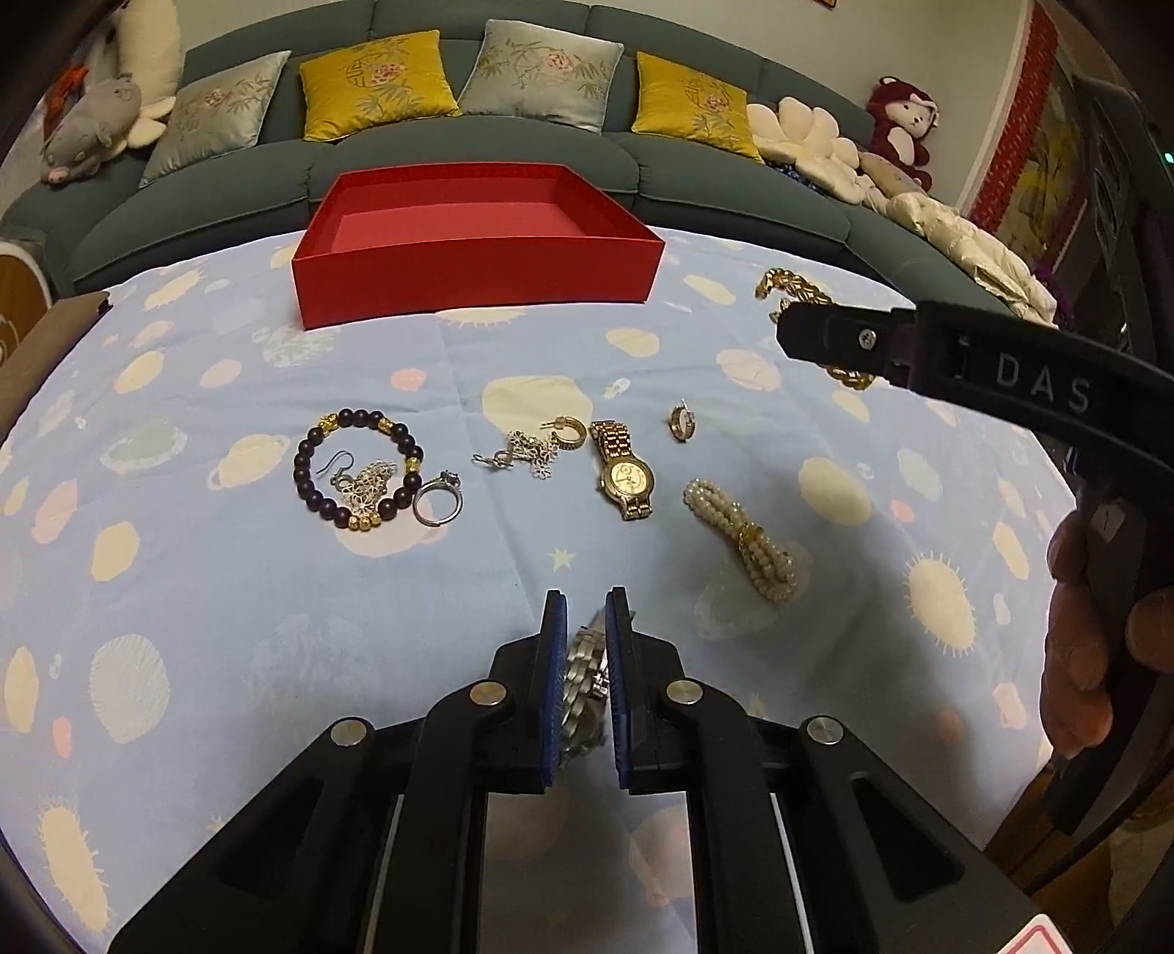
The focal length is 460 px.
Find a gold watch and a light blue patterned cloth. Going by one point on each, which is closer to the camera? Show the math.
Gold watch: at (625, 481), depth ~ 19.3 cm
Light blue patterned cloth: at (878, 498), depth ~ 23.0 cm
Compare the depths: 19.3 < 23.0
Closer to the camera: gold watch
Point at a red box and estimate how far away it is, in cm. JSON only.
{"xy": [544, 249], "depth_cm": 25.0}
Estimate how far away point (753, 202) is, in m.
0.904
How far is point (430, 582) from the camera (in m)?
0.155
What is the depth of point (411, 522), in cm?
16.9
